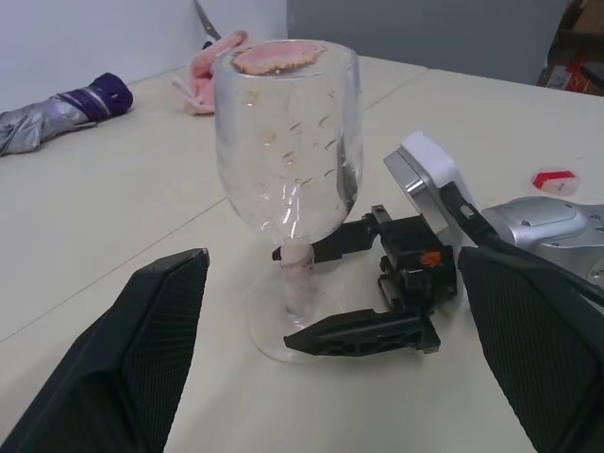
how far away is point (529, 211) from the camera in this shot
It's 0.215 m away.
What is the distance between point (61, 145) and point (529, 211), measured point to point?
It comes to 0.506 m.
Which is closest to the camera between point (303, 280) and point (61, 145)?
Point (303, 280) is closest.
What's the 3D distance point (385, 102) to point (307, 411)?
Somewhere around 0.474 m.
